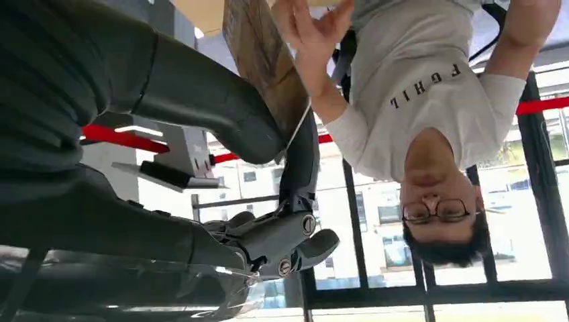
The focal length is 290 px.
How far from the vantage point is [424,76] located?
0.770 metres

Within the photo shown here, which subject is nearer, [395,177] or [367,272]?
[395,177]

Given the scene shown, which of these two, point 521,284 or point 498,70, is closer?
point 498,70

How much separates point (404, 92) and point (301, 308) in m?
2.700

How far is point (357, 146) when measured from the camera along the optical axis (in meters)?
0.810

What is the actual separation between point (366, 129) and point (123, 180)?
8.657 feet

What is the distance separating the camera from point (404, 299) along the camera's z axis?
9.098ft

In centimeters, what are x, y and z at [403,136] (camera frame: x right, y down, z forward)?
(31.6, -7.2, 77.2)

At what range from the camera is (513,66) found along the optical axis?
73.0cm

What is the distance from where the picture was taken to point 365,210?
3006mm

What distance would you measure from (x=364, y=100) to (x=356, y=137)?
12.4cm

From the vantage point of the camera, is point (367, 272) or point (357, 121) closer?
point (357, 121)

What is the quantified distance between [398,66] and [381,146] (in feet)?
0.745

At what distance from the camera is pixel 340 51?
91.5 centimetres

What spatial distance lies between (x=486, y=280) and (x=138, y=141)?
10.238 ft

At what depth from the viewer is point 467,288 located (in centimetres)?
268.9

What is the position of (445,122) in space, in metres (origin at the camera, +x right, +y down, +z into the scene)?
(0.419, -0.107, 0.752)

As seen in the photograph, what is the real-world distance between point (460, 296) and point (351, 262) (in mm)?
1022

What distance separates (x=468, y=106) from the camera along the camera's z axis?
0.748m

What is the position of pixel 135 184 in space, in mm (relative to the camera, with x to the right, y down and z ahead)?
(-1430, 197, 2758)

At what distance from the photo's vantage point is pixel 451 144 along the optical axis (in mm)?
750
